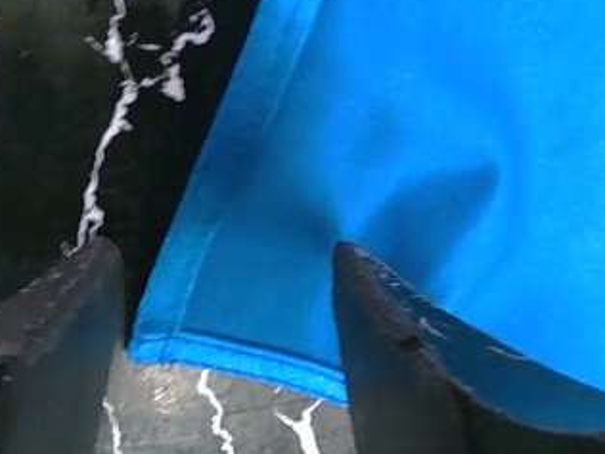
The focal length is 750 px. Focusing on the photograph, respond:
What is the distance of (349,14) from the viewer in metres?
0.133

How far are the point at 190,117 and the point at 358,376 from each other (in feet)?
0.196

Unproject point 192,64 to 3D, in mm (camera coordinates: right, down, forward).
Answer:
(-22, -32, 145)

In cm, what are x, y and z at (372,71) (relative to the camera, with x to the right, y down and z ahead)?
(1.3, -2.9, 13.9)

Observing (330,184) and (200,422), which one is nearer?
(330,184)

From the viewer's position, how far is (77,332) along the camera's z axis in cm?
11.2

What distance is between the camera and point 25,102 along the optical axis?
0.136m

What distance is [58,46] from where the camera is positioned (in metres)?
0.135

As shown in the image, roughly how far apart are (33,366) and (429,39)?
0.091m

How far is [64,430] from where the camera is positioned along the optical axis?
4.20 inches

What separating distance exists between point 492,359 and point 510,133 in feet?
0.225

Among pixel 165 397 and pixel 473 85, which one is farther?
pixel 165 397

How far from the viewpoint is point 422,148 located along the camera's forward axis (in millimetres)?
146

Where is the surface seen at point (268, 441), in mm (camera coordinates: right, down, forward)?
(-8, 49, 177)

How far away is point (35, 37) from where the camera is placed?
0.437ft

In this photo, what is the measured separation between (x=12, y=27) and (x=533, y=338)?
124 mm

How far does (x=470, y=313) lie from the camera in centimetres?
16.1

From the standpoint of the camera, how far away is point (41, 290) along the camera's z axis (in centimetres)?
11.1

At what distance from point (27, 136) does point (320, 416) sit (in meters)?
0.093

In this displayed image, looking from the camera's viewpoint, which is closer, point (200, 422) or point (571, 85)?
point (571, 85)

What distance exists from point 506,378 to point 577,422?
0.061 ft
